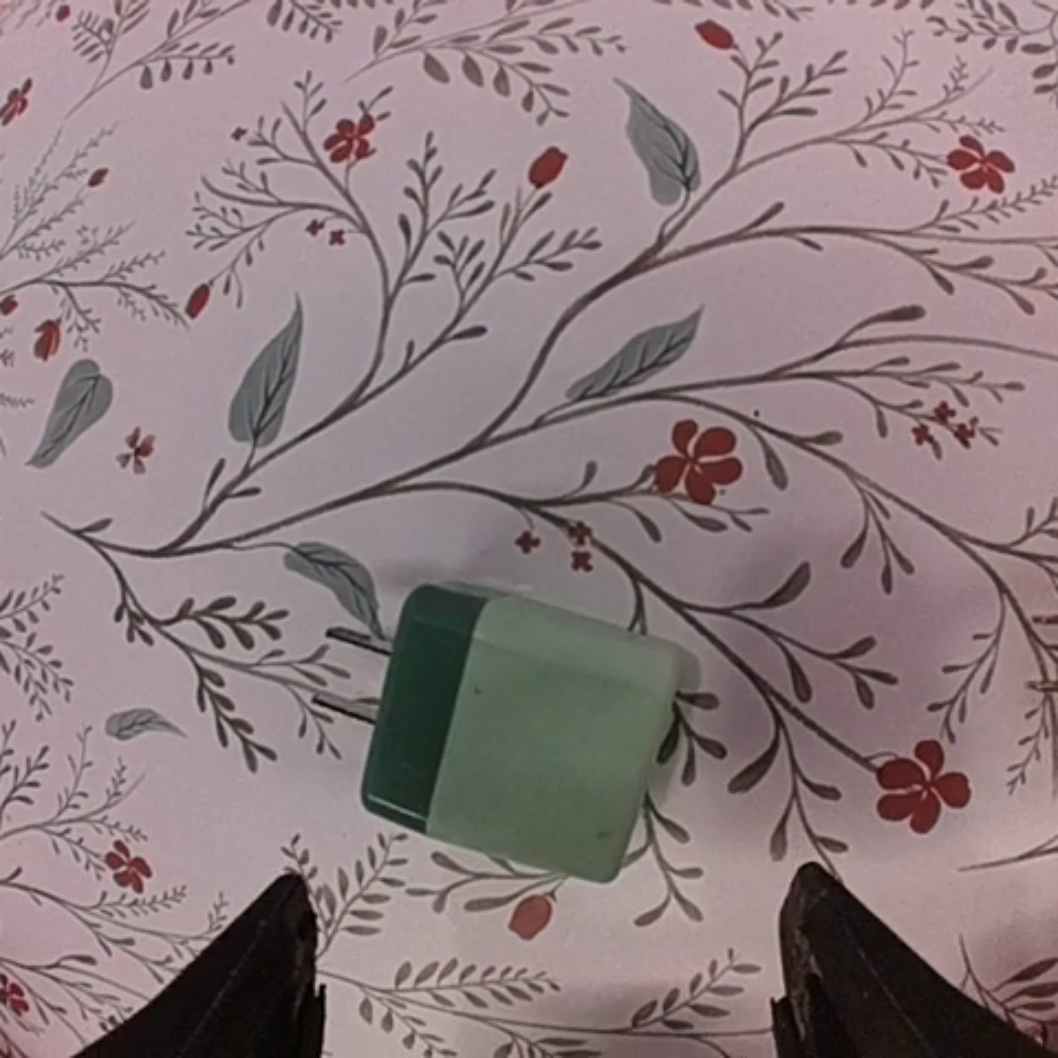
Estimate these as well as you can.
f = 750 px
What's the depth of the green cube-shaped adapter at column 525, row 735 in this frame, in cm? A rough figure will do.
That's 11 cm.
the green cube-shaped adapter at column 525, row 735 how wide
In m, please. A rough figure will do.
That'd be about 0.04 m.
